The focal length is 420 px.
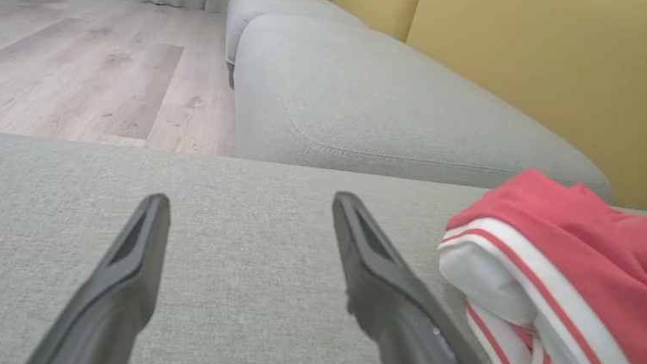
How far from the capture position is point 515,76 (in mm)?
1058

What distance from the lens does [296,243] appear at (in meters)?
0.286

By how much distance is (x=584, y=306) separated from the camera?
0.640ft

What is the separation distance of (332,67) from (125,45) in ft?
5.055

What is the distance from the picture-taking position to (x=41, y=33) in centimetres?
182.6

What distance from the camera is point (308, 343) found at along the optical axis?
0.216m

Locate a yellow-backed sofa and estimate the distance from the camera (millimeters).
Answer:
[600,44], 858 millimeters

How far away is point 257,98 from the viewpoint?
32.21 inches

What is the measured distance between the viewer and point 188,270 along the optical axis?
0.779ft

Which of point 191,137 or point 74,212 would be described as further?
point 191,137

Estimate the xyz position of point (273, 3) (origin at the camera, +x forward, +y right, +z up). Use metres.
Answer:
(1.700, -0.204, 0.738)

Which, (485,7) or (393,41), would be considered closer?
(485,7)

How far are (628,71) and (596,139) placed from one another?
0.413 ft

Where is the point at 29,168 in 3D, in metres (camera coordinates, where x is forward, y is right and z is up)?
(0.295, -0.231, 0.010)

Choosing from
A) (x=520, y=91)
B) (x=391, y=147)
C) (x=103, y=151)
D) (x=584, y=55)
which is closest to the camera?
(x=103, y=151)

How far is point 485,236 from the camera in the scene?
222 millimetres

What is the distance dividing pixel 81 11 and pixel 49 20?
0.397 metres

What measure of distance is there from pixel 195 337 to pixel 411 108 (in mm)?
587
